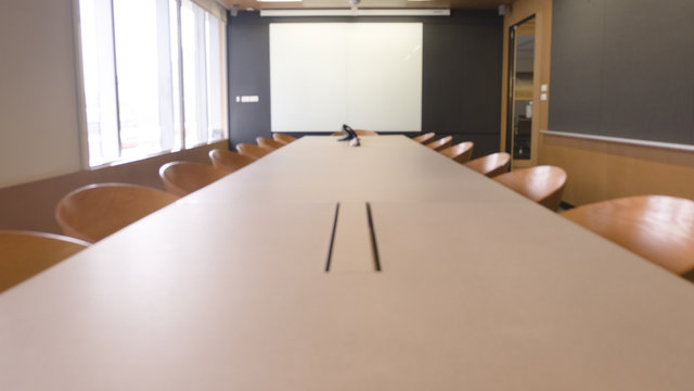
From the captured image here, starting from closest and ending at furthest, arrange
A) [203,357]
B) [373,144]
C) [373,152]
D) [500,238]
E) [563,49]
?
[203,357] → [500,238] → [373,152] → [373,144] → [563,49]

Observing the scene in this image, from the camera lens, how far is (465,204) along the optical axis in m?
1.93

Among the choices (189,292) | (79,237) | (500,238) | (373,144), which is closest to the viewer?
(189,292)

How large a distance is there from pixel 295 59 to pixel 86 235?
7.65 metres

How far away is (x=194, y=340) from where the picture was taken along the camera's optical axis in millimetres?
772

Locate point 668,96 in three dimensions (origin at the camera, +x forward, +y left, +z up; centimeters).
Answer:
(437, -251, 77)

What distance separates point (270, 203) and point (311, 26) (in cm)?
784

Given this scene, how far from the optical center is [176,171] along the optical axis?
320 centimetres

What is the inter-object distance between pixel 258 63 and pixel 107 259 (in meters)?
8.47

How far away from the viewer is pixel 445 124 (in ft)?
31.1

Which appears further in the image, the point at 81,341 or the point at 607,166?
the point at 607,166

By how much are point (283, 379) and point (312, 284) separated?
1.27ft

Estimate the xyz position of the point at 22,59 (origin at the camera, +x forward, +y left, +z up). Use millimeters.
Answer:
(3770, 2183, 915)

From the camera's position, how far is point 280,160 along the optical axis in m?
3.76

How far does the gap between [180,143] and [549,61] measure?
192 inches

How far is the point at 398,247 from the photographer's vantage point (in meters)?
1.33

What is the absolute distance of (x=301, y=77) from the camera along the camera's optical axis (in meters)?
9.41

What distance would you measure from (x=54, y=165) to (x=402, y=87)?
6.27 metres

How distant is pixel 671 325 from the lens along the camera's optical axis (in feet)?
2.67

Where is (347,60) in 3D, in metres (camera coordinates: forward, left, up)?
(9.38, -0.01, 2.26)

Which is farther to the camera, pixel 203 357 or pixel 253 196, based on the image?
pixel 253 196

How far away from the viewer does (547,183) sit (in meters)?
2.72
